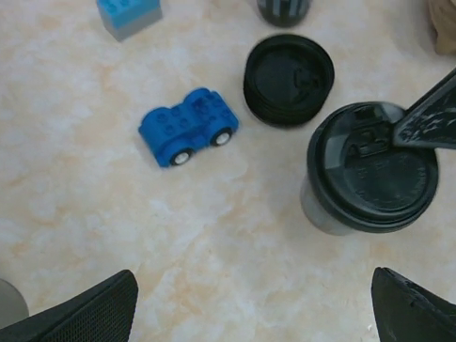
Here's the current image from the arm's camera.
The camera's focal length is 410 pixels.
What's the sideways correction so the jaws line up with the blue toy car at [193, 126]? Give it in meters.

About 0.061 m left.

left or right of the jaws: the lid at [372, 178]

I'm going with right.

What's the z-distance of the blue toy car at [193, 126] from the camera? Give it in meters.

About 0.403 m.

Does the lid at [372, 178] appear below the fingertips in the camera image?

No.

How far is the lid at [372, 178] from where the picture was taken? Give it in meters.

I'd say 0.259 m.

